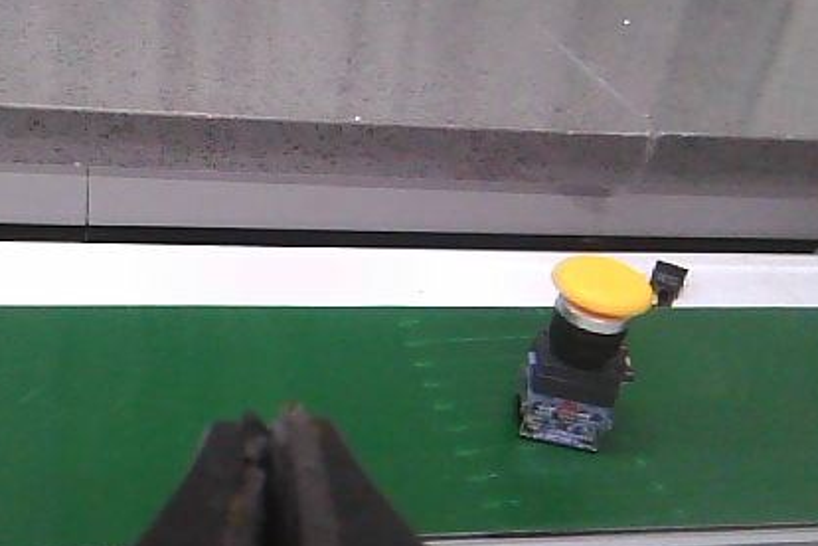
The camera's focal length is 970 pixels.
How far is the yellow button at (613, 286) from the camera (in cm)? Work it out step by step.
Physical span ≈ 3.7 cm
Endpoints: (556, 286), (649, 286)
Span in the image = 649 − 556 = 93 px
Depth = focal length × physical span / span in the image = 970 × 3.7 / 93 = 38.6 cm
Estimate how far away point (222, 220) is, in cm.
65.4
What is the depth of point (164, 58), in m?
0.680
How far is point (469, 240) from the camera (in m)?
0.692
